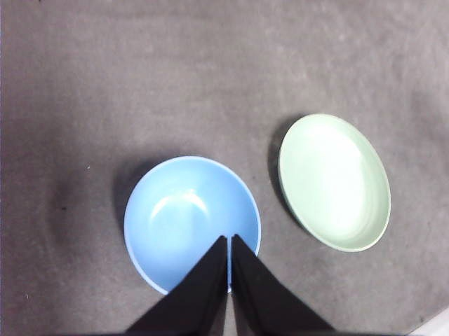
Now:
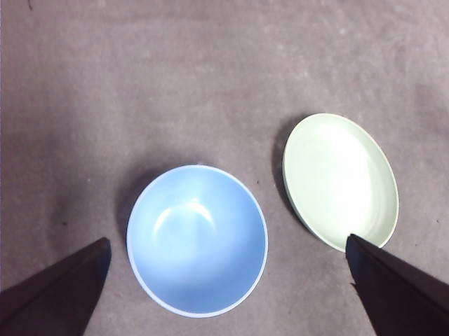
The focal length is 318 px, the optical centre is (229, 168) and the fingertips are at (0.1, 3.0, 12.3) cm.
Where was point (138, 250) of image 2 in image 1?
[135, 235]
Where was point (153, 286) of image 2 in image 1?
[148, 271]
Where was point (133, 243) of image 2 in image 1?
[130, 227]
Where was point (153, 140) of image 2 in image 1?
[153, 132]
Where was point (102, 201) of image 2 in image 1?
[100, 188]
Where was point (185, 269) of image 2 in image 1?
[180, 257]
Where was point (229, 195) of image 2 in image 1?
[225, 187]
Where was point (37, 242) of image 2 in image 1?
[36, 225]
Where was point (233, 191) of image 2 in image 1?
[229, 184]
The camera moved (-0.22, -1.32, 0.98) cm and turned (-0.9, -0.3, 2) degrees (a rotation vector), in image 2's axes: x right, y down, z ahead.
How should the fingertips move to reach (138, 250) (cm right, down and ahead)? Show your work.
Same point in image 1: (135, 235)
Lens distortion: small
Without the rotation = (135, 235) rotated by (0.9, 0.3, -2) degrees = (139, 233)
Parallax in y = 233 - 250 = -17 px
Pixels from centre = 233 - 168 = 65 px
Depth = (focal length * move down - pixels from centre * move ahead) / parallax = (318 * (-1.32) - 65 * 0.98) / (-17) = (-419.76 - 63.7) / (-17) = -483.46 / (-17) = 28.4 cm
Right of the camera = (x - centre x) * depth / focal length = (138 - 229) * 28.4 / 318 = -8.1 cm
Down from the camera = (y - centre y) * depth / focal length = (250 - 168) * 28.4 / 318 = 7.3 cm
Offset = (right, down, depth) - fingertips = (-8.1, 7.3, 28.4) - (0.1, 3.0, 12.3) = (-8.2, 4.3, 16.1) cm
Between the fingers? no
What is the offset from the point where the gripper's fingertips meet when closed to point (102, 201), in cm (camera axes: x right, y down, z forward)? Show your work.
Same point in image 1: (100, 188)
Lens distortion: small
Without the rotation = (100, 188) rotated by (0.9, 0.3, -2) degrees = (103, 187)
Parallax in y = 187 - 201 = -14 px
Pixels from centre = 187 - 168 = 19 px
Depth = (focal length * move down - pixels from centre * move ahead) / parallax = (318 * (-1.32) - 19 * 0.98) / (-14) = (-419.76 - 18.62) / (-14) = -438.38 / (-14) = 31.3 cm
Right of the camera = (x - centre x) * depth / focal length = (102 - 229) * 31.3 / 318 = -12.5 cm
Down from the camera = (y - centre y) * depth / focal length = (201 - 168) * 31.3 / 318 = 3.2 cm
Offset = (right, down, depth) - fingertips = (-12.5, 3.2, 31.3) - (0.1, 3.0, 12.3) = (-12.6, 0.2, 19.0) cm
Between the fingers? no
